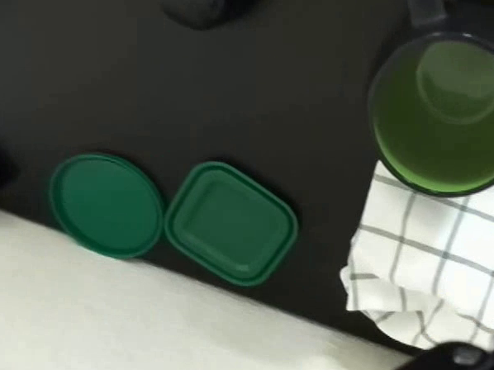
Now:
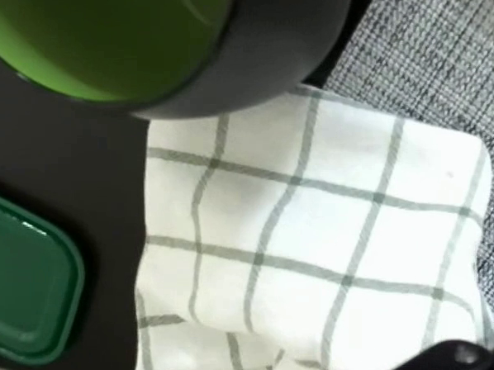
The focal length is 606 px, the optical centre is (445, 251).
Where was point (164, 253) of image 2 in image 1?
[374, 237]
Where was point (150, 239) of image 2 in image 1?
[365, 227]
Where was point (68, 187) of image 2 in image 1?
[298, 180]
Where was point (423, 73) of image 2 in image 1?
out of view
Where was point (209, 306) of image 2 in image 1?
[405, 275]
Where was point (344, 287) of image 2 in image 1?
[492, 278]
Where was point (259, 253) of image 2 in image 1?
[446, 251]
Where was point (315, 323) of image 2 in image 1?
[477, 297]
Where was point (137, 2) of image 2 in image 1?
[408, 105]
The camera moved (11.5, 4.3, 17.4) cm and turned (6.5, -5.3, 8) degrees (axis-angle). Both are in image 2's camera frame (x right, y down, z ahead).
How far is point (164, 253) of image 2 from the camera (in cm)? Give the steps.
In image 1: (374, 237)
Lens distortion: small
With the camera's turn undone = (374, 237) rotated by (-6.5, 5.3, -8) degrees = (434, 312)
Disparity in x = 434 − 164 = 270 px
Pixels from centre = 434 − 445 = -11 px
Depth = (focal length × move right − pixels from centre × move ahead) ÷ disparity = (606 × 11.5 − (-11) × 17.4) ÷ 270 = (6969 − (-191.4)) ÷ 270 = 7160.4 ÷ 270 = 26.5 cm
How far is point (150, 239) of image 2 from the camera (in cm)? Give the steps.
In image 1: (365, 227)
Lens distortion: small
With the camera's turn undone = (365, 227) rotated by (-6.5, 5.3, -8) degrees = (423, 303)
Disparity in x = 423 − 150 = 273 px
Pixels from centre = 423 − 445 = -22 px
Depth = (focal length × move right − pixels from centre × move ahead) ÷ disparity = (606 × 11.5 − (-22) × 17.4) ÷ 273 = (6969 − (-382.8)) ÷ 273 = 7351.8 ÷ 273 = 26.9 cm
